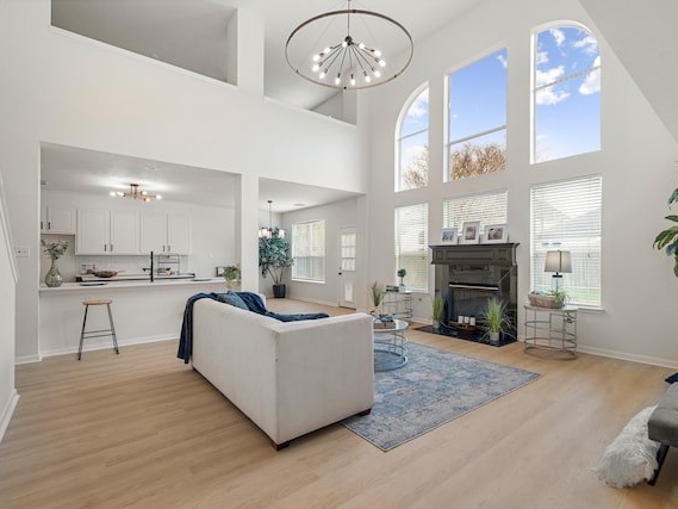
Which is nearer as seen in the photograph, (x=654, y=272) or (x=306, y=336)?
(x=306, y=336)

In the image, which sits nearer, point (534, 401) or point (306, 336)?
point (306, 336)

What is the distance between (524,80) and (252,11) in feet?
15.0

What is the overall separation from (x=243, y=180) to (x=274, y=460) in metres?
4.53

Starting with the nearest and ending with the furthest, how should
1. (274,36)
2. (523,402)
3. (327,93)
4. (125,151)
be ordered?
(523,402)
(125,151)
(274,36)
(327,93)

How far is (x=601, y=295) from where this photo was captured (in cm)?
439

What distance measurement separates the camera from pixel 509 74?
532cm

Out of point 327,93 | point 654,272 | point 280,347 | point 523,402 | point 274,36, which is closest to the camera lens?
point 280,347

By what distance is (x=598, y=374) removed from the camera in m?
3.62

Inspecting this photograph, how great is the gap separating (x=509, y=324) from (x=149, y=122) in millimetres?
6061

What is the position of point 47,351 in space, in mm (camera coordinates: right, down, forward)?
(-3796, 1256, 4547)

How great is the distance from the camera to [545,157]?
4.99 m

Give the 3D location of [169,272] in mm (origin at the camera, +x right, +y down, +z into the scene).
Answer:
(-3989, 422, 8182)

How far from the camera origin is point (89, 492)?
1.89m

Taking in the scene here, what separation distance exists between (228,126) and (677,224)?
6137mm

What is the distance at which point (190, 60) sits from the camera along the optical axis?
7199 millimetres

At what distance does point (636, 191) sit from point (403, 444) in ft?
13.7

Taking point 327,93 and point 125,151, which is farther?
point 327,93

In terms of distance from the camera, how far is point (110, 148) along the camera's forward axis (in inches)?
182

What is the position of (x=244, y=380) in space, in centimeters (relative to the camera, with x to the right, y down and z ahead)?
(-72, 96, 263)

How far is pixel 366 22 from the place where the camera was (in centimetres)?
617

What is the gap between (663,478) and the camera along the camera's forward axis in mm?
1936

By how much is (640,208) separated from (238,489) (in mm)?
5071
